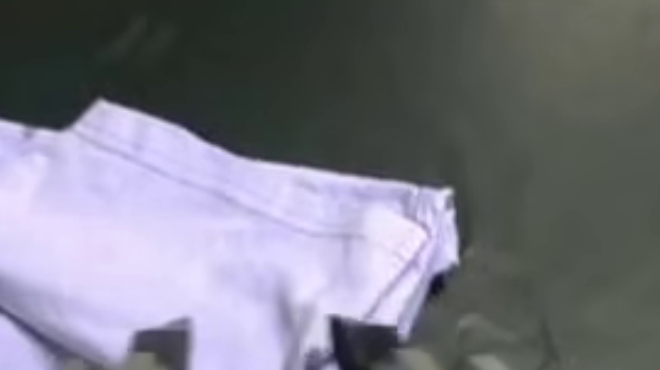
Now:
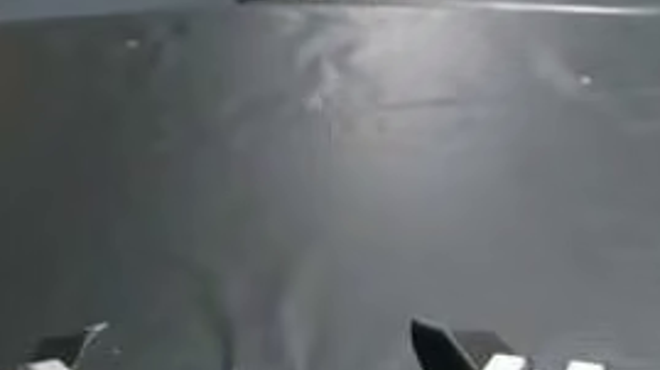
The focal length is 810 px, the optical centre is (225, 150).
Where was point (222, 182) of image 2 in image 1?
[473, 53]
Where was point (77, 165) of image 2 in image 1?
[329, 1]
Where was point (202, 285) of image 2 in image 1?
[442, 154]
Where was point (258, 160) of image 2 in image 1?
[514, 39]
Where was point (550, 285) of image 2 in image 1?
out of view
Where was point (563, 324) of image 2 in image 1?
out of view
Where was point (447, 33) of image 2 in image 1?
out of view
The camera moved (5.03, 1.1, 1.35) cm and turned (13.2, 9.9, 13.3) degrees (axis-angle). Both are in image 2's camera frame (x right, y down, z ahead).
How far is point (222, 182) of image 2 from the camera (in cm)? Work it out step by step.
Match in image 1: (473, 53)
Lens distortion: small
Corrected for the turn = (473, 53) rotated by (-13.2, -9.9, -13.3) degrees = (319, 203)
Parallax in x = 319 - 222 = 97 px
Pixels from centre = 319 - 225 = 94 px
Depth = (focal length * move right - pixels from centre * move ahead) / parallax = (810 * 5.03 - 94 * 1.35) / 97 = (4074.3 - 126.9) / 97 = 3947.4 / 97 = 40.7 cm
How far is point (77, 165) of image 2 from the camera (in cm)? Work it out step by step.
Match in image 1: (329, 1)
Lens distortion: small
Corrected for the turn = (329, 1) rotated by (-13.2, -9.9, -13.3) degrees = (174, 185)
Parallax in x = 174 - 77 = 97 px
Pixels from centre = 174 - 225 = -51 px
Depth = (focal length * move right - pixels from centre * move ahead) / parallax = (810 * 5.03 - (-51) * 1.35) / 97 = (4074.3 - (-68.85)) / 97 = 4143.15 / 97 = 42.7 cm
